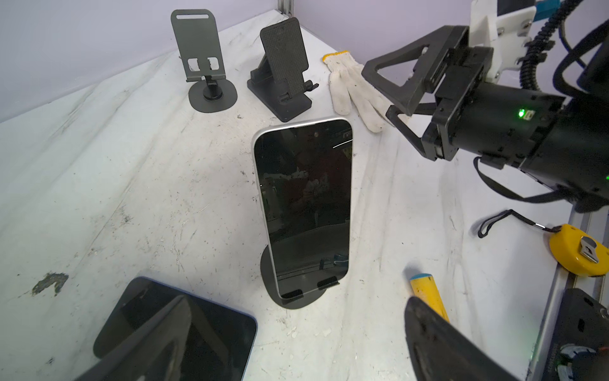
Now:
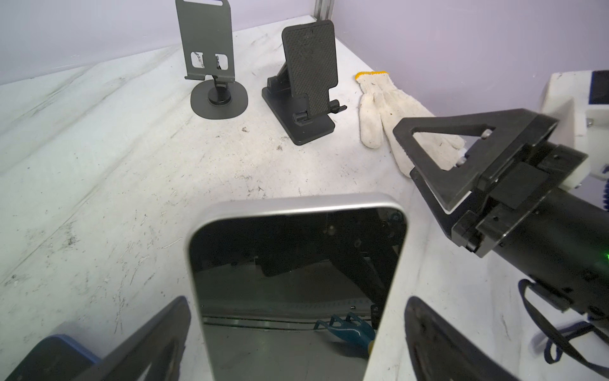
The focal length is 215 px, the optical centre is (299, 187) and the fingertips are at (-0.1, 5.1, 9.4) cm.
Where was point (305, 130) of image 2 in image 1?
[289, 109]
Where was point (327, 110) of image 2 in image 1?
[303, 89]
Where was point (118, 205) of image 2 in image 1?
[155, 189]
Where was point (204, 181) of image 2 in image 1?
[216, 161]
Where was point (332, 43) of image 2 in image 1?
[299, 34]
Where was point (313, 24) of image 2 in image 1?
[283, 23]
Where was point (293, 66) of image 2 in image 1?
[272, 58]
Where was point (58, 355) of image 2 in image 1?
[146, 287]
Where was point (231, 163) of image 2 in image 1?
[234, 144]
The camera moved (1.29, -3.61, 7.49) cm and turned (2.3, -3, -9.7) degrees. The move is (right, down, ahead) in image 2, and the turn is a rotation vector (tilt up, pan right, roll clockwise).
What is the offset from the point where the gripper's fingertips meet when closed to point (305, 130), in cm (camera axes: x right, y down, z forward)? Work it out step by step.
Match in image 1: (289, 109)
Lens distortion: small, but non-square pixels can throw off triangulation
Estimated depth ≈ 30.6 cm
Right of the camera ≈ 0.9 cm
Down from the camera ≈ -7.5 cm
From the fingertips = (right, down, depth) - fingertips = (0.9, -7.5, 30.6) - (-0.1, 5.1, 9.4) = (1.0, -12.6, 21.2) cm
Between the fingers? no
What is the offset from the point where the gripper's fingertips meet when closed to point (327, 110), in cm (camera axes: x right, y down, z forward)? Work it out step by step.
Match in image 1: (303, 89)
Lens distortion: small
Without the rotation = (303, 89) rotated by (-2.3, 3, 9.7) degrees = (330, 102)
Parallax in y = 102 - 110 = -8 px, too small to triangulate
Estimated depth ≈ 28.4 cm
Right of the camera ≈ 3.7 cm
Down from the camera ≈ -9.6 cm
From the fingertips = (right, down, depth) - fingertips = (3.7, -9.6, 28.4) - (-0.1, 5.1, 9.4) = (3.8, -14.7, 19.0) cm
Between the fingers? no
